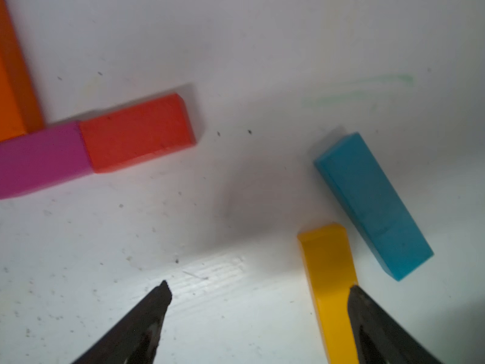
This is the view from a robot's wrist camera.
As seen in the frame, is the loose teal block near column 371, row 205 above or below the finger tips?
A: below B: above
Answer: B
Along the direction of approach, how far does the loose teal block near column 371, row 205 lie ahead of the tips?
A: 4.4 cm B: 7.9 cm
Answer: A
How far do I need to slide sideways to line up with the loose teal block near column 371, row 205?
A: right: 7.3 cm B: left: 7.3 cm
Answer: A
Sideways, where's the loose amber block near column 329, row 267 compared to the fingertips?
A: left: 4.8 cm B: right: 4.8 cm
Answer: B
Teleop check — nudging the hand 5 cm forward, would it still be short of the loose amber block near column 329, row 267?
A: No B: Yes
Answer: A
